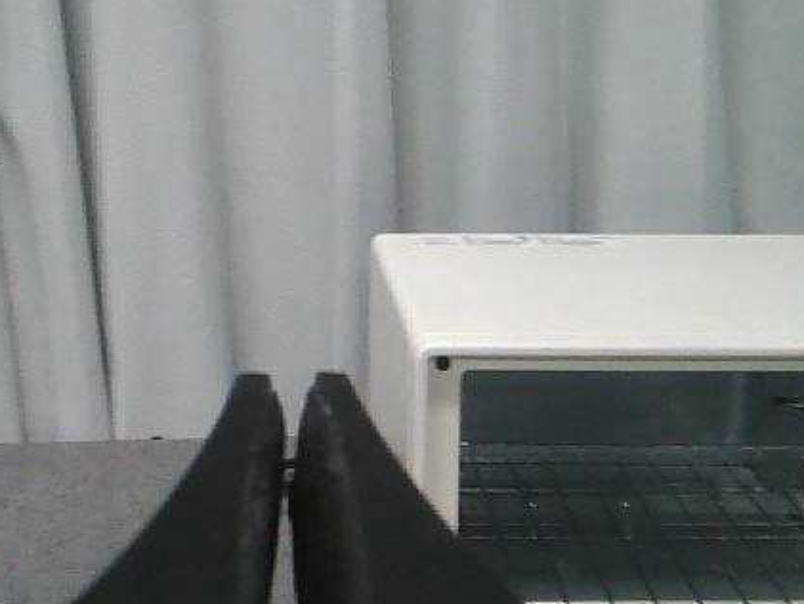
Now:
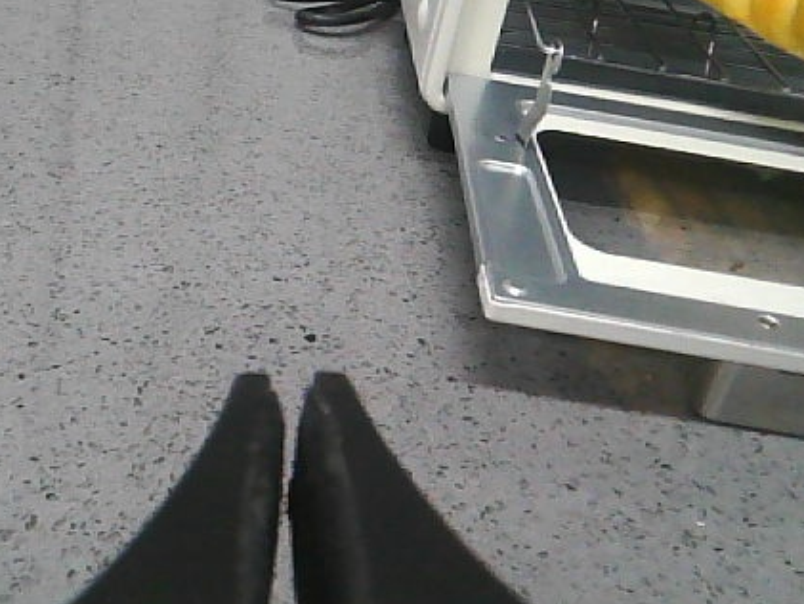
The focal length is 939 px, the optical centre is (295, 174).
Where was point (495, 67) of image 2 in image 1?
out of view
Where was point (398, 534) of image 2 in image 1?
on the gripper
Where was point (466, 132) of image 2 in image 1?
out of view
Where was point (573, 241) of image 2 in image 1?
out of view
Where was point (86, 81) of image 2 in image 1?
out of view
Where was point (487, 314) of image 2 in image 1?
out of view
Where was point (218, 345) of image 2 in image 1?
out of view
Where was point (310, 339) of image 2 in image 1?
out of view
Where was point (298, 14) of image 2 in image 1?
hidden
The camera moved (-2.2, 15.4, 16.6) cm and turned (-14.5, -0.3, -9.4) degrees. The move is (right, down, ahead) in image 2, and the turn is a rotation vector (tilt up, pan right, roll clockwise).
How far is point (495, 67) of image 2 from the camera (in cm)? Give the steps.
Same point in image 1: out of view, so can't triangulate
Depth: about 41.1 cm
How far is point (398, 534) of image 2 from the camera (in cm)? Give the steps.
Same point in image 1: it moves with the camera, so can't triangulate
Depth: about 7.8 cm
